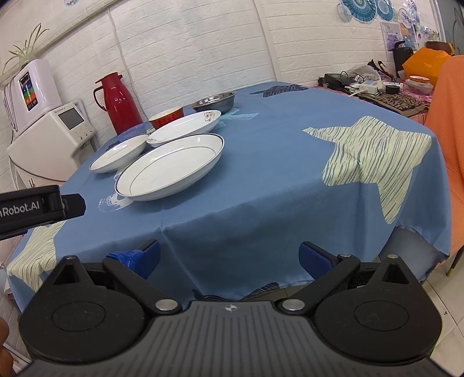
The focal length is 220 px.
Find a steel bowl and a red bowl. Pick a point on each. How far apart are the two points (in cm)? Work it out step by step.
Steel bowl: pixel (223, 102), depth ≈ 55.0 cm
Red bowl: pixel (166, 117), depth ≈ 54.0 cm
Difference across the image ≈ 15.5 cm
Depth difference = 55.0 − 54.0 = 1.0 cm
Total distance = √(difference across the image² + depth difference²) = √(15.5² + 1.0²) = 15.5 cm
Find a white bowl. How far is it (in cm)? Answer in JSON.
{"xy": [121, 149], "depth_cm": 54.5}
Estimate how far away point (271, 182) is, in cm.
24.3
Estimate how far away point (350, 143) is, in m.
0.265
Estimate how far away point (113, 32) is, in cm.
71.5
